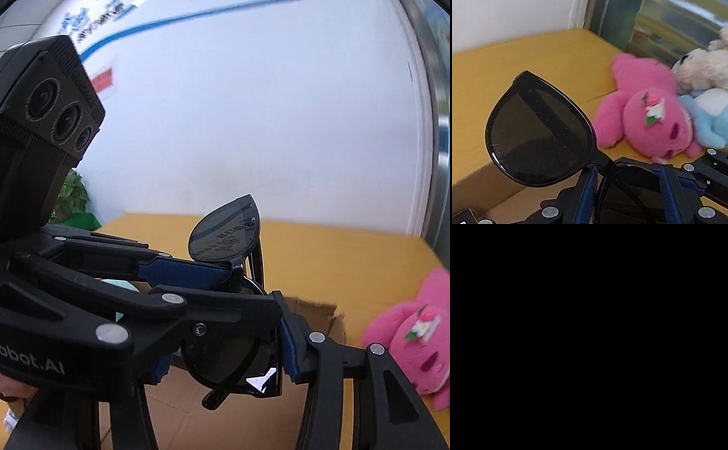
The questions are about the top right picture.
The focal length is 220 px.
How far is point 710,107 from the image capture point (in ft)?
1.42

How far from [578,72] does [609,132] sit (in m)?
0.26

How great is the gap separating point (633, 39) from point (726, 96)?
1.592ft

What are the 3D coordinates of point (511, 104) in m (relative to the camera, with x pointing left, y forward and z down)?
(0.041, 0.110, -0.004)

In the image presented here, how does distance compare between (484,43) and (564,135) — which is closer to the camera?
(564,135)

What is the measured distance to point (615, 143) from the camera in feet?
1.40

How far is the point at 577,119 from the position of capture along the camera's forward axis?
0.11 meters

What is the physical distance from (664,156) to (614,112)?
129mm

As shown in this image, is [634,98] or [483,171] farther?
[634,98]

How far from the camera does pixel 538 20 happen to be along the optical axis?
74.7cm

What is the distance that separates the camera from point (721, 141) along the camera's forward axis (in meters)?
0.40

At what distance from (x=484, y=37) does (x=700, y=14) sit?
695 millimetres

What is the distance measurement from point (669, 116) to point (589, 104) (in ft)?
0.69

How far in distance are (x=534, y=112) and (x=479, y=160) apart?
1.009 feet

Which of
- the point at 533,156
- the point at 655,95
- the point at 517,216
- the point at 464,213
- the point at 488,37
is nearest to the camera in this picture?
the point at 533,156

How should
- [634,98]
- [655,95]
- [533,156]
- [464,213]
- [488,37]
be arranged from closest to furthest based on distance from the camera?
[533,156]
[464,213]
[655,95]
[634,98]
[488,37]

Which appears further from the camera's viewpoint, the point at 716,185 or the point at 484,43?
the point at 484,43

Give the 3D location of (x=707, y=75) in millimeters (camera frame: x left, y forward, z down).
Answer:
(-254, 434, -81)

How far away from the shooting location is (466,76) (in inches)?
20.46

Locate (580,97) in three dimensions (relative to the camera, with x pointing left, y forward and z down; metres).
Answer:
(0.022, 0.536, -0.036)

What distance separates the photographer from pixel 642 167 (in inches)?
4.91

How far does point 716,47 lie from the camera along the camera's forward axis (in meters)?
0.51

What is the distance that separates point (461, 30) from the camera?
1.880 ft
